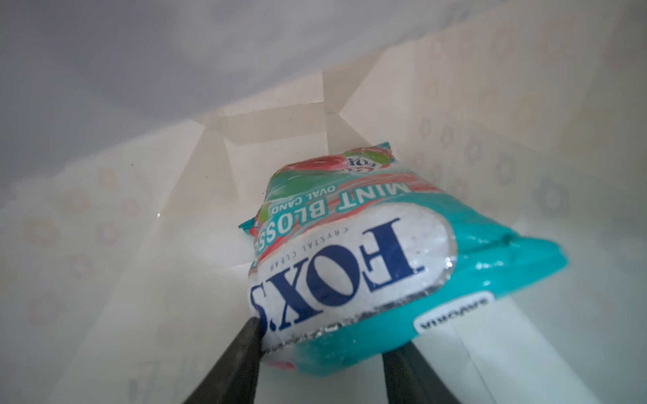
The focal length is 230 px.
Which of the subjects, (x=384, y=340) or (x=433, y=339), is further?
(x=433, y=339)

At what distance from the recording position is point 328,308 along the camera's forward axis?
8.4 centimetres

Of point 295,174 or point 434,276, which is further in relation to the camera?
point 295,174

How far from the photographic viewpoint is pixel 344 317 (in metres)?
0.081

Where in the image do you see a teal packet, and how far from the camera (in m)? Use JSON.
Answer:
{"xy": [349, 261], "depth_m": 0.087}

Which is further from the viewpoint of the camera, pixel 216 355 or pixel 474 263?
pixel 216 355

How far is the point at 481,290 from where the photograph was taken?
0.073 metres

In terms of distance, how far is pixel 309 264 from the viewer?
91 mm

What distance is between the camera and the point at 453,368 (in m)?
0.112

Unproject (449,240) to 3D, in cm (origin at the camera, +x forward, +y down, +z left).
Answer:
(7.8, 1.3, -4.4)

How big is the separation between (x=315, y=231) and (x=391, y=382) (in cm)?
5.9

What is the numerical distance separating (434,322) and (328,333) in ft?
0.120

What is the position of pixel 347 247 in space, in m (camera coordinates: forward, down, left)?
(0.089, 0.018, -0.010)

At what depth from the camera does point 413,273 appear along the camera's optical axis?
0.257 feet

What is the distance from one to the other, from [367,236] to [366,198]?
18 mm

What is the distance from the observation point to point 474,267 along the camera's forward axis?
0.241 feet

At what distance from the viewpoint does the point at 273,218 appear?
11.7cm

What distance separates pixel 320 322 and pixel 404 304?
30 millimetres
